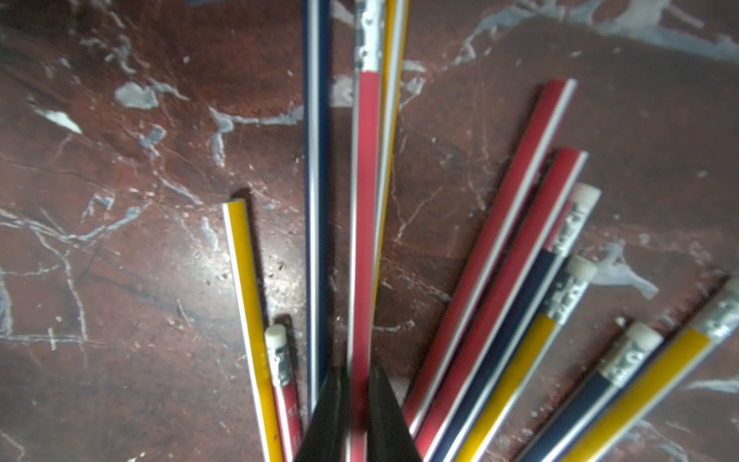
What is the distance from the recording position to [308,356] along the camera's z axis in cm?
9.6

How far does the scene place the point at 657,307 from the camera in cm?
9.5

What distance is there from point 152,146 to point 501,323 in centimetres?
12.2

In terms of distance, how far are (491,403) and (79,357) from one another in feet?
0.515

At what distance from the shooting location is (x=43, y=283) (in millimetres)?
95

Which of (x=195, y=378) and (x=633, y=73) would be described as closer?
(x=633, y=73)

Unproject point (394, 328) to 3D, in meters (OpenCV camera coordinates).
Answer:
(0.009, 0.032, 0.098)

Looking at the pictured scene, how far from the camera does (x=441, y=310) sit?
96mm

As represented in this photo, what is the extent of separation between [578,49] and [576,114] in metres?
0.015

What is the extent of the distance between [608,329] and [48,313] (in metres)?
0.201

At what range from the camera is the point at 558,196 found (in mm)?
79

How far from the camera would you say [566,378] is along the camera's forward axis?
0.102 meters

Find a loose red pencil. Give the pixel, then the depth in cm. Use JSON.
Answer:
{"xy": [290, 406], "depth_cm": 10.1}

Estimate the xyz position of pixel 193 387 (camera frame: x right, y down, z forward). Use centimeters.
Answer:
(-7.0, 5.7, 10.6)

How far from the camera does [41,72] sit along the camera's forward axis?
0.252ft

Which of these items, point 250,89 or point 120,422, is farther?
point 120,422

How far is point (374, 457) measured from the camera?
2.65 inches

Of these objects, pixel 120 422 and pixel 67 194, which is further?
pixel 120 422
